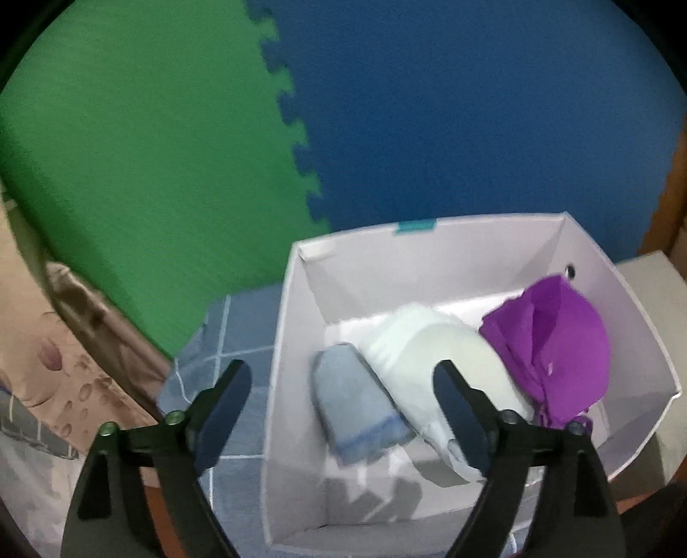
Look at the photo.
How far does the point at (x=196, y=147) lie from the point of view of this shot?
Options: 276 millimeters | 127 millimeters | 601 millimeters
276 millimeters
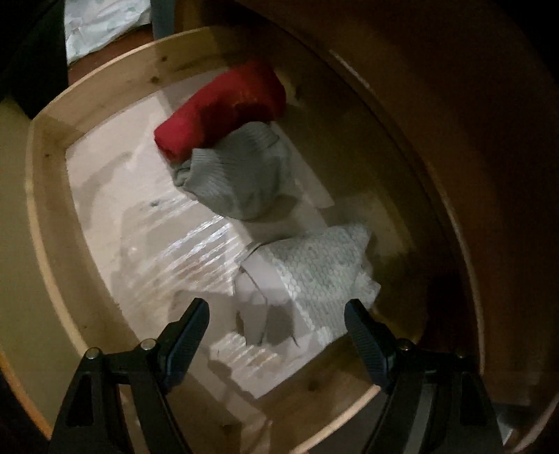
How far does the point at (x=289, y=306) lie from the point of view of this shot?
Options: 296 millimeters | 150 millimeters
150 millimeters
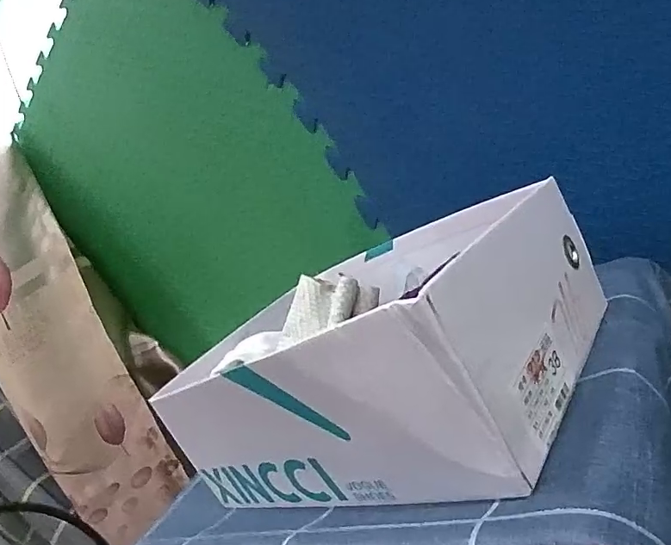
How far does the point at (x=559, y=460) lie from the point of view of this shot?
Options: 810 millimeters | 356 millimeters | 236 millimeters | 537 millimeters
236 millimeters
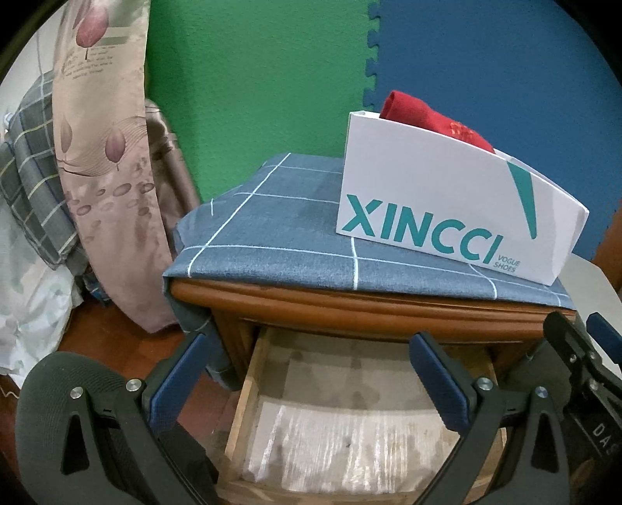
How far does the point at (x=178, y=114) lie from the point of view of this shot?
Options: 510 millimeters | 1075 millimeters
510 millimeters
